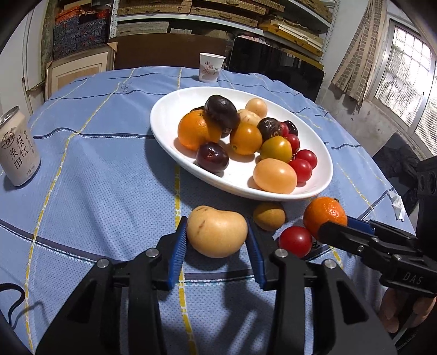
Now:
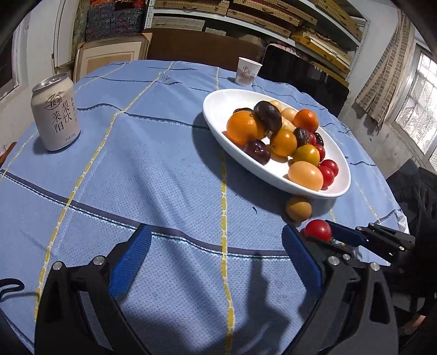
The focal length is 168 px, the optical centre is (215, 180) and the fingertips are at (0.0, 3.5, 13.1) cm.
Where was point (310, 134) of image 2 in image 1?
[281, 124]
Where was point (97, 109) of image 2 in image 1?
[55, 134]
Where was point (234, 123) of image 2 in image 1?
[184, 127]
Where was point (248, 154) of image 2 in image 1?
[198, 162]
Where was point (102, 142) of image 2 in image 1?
[58, 171]
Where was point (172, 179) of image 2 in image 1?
[120, 202]
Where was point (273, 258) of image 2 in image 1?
[241, 279]
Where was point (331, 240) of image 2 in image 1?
[313, 246]
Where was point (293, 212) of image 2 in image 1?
[262, 221]
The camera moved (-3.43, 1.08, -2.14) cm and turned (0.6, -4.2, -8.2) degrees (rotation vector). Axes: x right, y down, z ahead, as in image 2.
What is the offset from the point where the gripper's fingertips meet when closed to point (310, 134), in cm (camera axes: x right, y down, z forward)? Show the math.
In image 1: (281, 124)
Lens distortion: too large to triangulate
Depth ≈ 23.8 cm
Right of the camera ≈ 15.6 cm
Down from the camera ≈ -7.5 cm
From the fingertips = (right, down, depth) - fingertips = (15.6, -7.5, 23.8) - (0.0, 3.5, 13.1) = (15.6, -11.0, 10.7) cm
Between the fingers? no
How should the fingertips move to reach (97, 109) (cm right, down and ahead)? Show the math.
In image 1: (55, 134)
Lens distortion: too large to triangulate
Depth ≈ 20.1 cm
Right of the camera ≈ -18.8 cm
Down from the camera ≈ -11.3 cm
From the fingertips = (right, down, depth) - fingertips = (-18.8, -11.3, 20.1) - (0.0, 3.5, 13.1) = (-18.8, -14.8, 7.0) cm
Between the fingers? no
